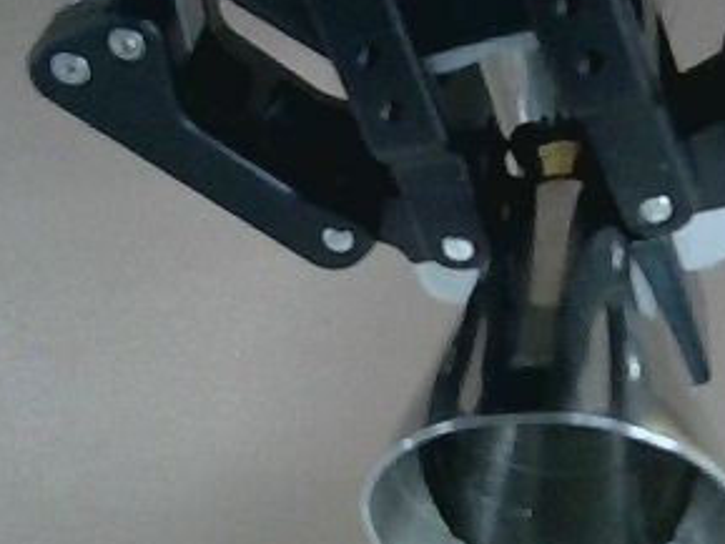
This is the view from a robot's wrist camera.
| the surface at (653, 277) camera range (millimeters) | 178 |
| the surface at (56, 146) depth estimate (millimeters) | 387 |
| depth margin the surface at (227, 249) over the surface at (222, 136) (millimeters) | 211 |
| the surface at (309, 540) range from camera (millimeters) | 407 |
| the surface at (56, 211) z-depth (millimeters) | 393 |
